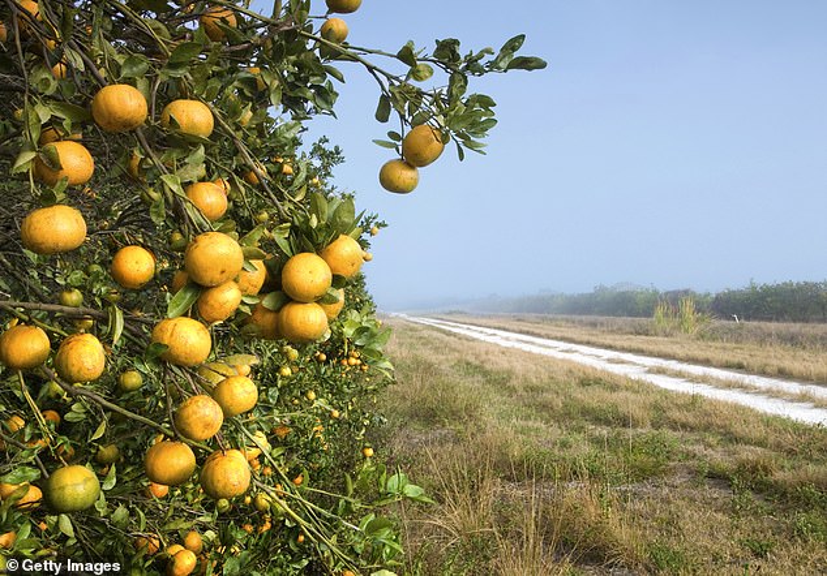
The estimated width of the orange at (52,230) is 7.5 cm.
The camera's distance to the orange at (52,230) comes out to 78.0 cm.
